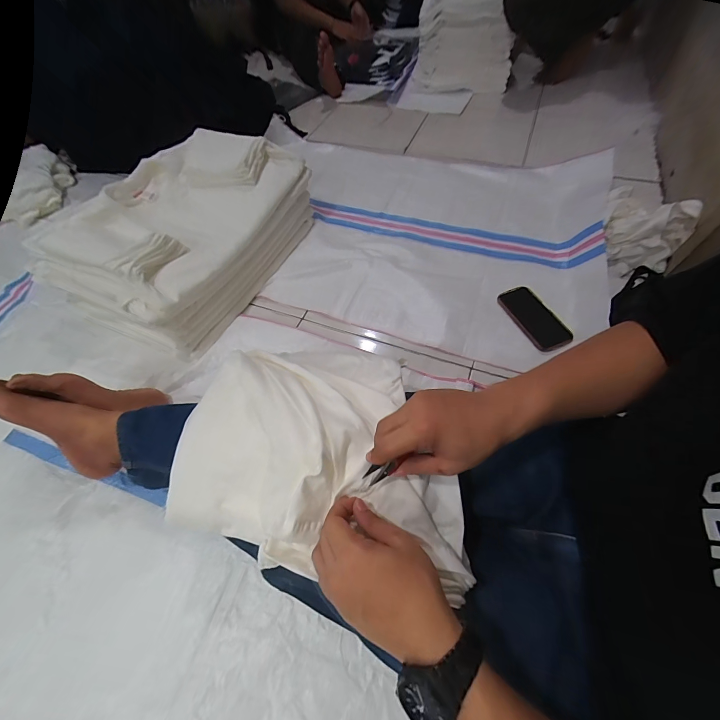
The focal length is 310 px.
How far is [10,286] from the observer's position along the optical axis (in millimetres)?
846

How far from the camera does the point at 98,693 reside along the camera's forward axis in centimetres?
41.2

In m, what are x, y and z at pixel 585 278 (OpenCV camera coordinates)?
(0.531, -0.192, 0.737)

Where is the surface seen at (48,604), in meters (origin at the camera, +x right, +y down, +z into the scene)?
(-0.463, 0.364, 0.467)

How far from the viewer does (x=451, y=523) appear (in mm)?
335

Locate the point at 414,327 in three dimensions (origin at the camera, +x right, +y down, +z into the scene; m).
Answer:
(0.121, -0.072, 0.696)

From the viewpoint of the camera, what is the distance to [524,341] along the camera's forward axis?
663mm

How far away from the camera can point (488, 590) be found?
328 millimetres

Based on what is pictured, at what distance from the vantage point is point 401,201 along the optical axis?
1.04 meters

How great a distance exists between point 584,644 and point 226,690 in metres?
0.44

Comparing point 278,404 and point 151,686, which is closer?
point 278,404

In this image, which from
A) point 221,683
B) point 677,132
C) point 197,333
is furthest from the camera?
point 677,132

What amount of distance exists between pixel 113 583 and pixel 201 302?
49.8 centimetres

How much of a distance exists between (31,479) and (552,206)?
136.7cm

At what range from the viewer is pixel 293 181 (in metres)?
0.77

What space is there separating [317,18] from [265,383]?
5.160ft

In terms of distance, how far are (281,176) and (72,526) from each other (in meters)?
0.81

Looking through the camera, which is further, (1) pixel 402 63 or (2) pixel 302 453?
(1) pixel 402 63

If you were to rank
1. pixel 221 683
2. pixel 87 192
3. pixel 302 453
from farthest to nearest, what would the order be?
pixel 87 192
pixel 221 683
pixel 302 453

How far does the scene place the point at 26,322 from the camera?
729mm

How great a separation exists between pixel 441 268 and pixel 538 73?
1.27 metres

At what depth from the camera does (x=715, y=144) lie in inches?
28.49

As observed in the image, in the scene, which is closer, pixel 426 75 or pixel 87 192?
pixel 87 192
